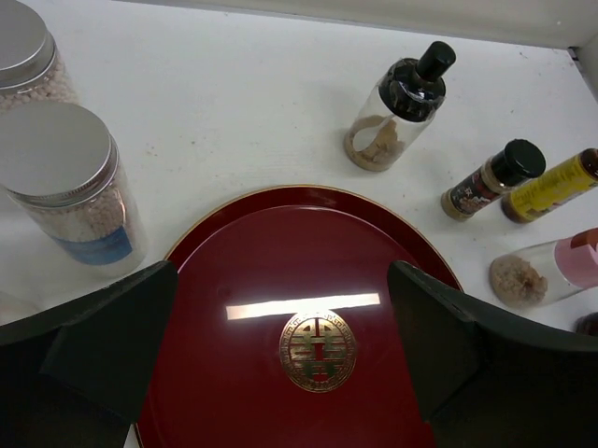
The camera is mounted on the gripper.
1. In this image, how far are the gripper's fingertips from the red tray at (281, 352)?
1: 28 cm
2: 12 cm
3: 43 cm
4: 18 cm
4: 18 cm
